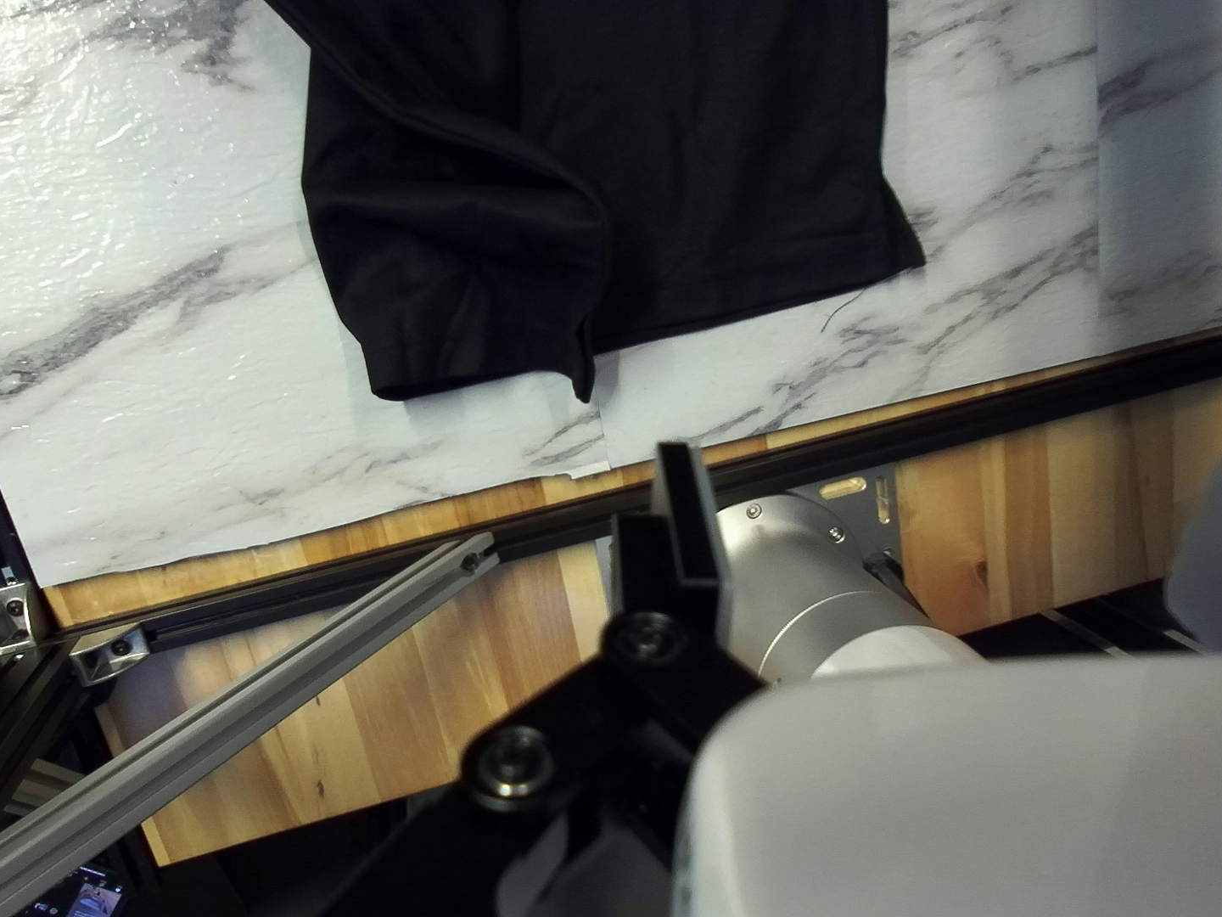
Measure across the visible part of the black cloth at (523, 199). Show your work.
Actual size ≈ 30.8 cm
Edges: (305, 199), (894, 199)
Size in the image = 894 - 305 = 589 px
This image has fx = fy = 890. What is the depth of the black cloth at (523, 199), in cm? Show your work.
Depth = focal length * actual size / size in the image = 890 * 30.8 / 589 = 46.5 cm
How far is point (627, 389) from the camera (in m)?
0.49
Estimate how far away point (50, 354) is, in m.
0.43
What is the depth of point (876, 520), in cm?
54.3
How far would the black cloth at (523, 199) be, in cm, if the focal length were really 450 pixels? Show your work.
Depth = focal length * actual size / size in the image = 450 * 30.8 / 589 = 23.5 cm
